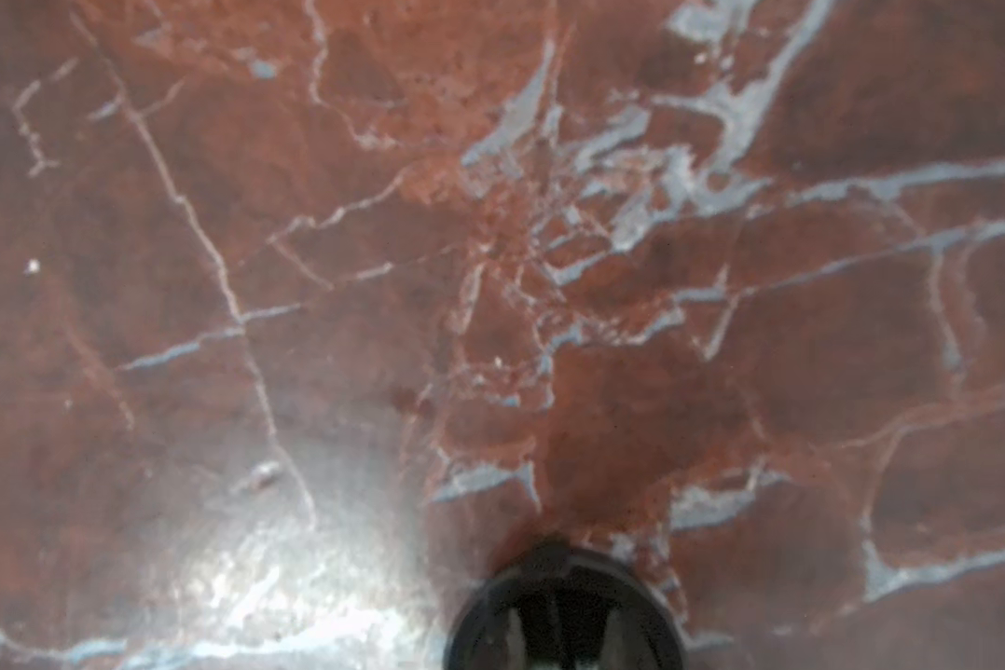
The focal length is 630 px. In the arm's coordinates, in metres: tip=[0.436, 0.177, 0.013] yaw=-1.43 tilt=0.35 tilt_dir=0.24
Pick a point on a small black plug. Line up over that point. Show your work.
Small black plug: pixel (558, 584)
Where the gripper would land: (560, 635)
Error right in the picture ≈ -0.001 m
Error up in the picture ≈ 0.009 m
Picture right, in the arm's axes = (cos(yaw), sin(yaw)) = (cos(-1.43), sin(-1.43)) = (0.140, -0.990)
Picture up, in the arm's axes = (-sin(yaw), cos(yaw)) = (0.990, 0.140)
Move = error right × picture right + error up × picture up = -0.001 × (0.140, -0.990) + 0.009 × (0.990, 0.140) = (0.009, 0.002) m
Target = tip + move = (0.436, 0.177) + (0.009, 0.002) = (0.445, 0.179) m
Length of the move = √(0.009² + 0.002²) = 0.009 m
Lined up already (within 0.02 m)? 0.009 < 0.02, so yes
